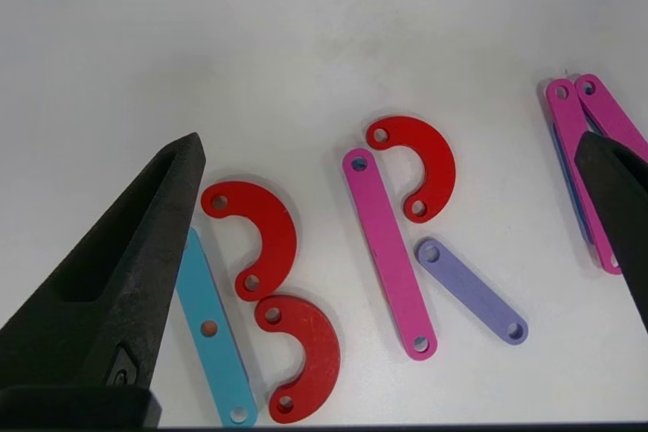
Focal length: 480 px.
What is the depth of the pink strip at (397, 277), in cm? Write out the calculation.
True size ≈ 13.1 cm
Endpoints: (353, 150), (425, 358)
Size in pixels = sqrt((425 - 353)^2 + (358 - 150)^2) = 220 px
Depth = focal length * true size / size in pixels = 480 * 13.1 / 220 = 28.6 cm
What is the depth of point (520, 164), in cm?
31.3
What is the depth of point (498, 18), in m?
0.322
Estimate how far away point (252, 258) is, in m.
0.285
